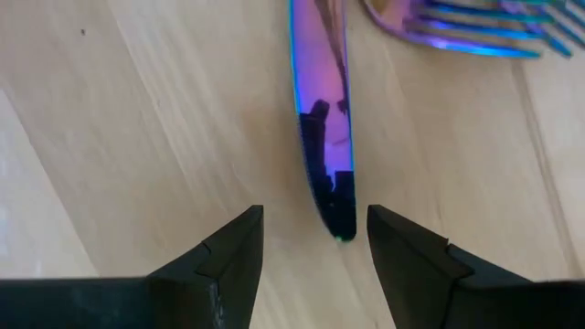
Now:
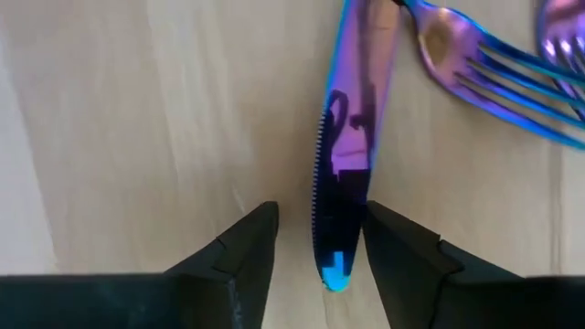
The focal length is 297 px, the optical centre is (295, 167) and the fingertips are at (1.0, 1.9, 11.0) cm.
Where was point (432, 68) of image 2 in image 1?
[381, 21]
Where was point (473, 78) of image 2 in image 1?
[418, 19]
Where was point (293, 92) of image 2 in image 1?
[269, 81]
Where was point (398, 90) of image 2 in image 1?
[357, 51]
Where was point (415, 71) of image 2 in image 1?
[367, 28]
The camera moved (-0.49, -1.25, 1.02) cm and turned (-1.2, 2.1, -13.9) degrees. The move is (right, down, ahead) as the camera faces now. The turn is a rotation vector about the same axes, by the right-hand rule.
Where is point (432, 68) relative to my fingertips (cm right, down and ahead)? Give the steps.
Same point in image 1: (381, 21)
Lens distortion: small
Without the rotation = (381, 21) rotated by (1.2, -2.1, 13.9) degrees = (403, 39)
Disparity in x = 403 - 432 = -29 px
Pixels from centre = 403 - 295 = 108 px
Depth = (focal length · move right - pixels from centre · move ahead) / disparity = (297 · (-0.49) - 108 · 1.02) / (-29) = (-145.53 - 110.16) / (-29) = -255.69 / (-29) = 8.8 cm
Right of the camera = (x - centre x) · depth / focal length = (432 - 295) · 8.8 / 297 = 4.1 cm
Down from the camera = (y - centre y) · depth / focal length = (68 - 167) · 8.8 / 297 = -2.9 cm
Offset = (right, down, depth) - fingertips = (4.1, -2.9, 8.8) - (1.0, 1.9, 11.0) = (3.1, -4.8, -2.2) cm
Between the fingers? no
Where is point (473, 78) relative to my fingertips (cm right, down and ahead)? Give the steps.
Same point in image 1: (418, 19)
Lens distortion: small
Without the rotation = (418, 19) rotated by (1.2, -2.1, 13.9) degrees = (439, 46)
Disparity in x = 439 - 473 = -34 px
Pixels from centre = 439 - 295 = 144 px
Depth = (focal length · move right - pixels from centre · move ahead) / disparity = (297 · (-0.49) - 144 · 1.02) / (-34) = (-145.53 - 146.88) / (-34) = -292.41 / (-34) = 8.6 cm
Right of the camera = (x - centre x) · depth / focal length = (473 - 295) · 8.6 / 297 = 5.2 cm
Down from the camera = (y - centre y) · depth / focal length = (78 - 167) · 8.6 / 297 = -2.6 cm
Offset = (right, down, depth) - fingertips = (5.2, -2.6, 8.6) - (1.0, 1.9, 11.0) = (4.2, -4.5, -2.4) cm
Between the fingers? no
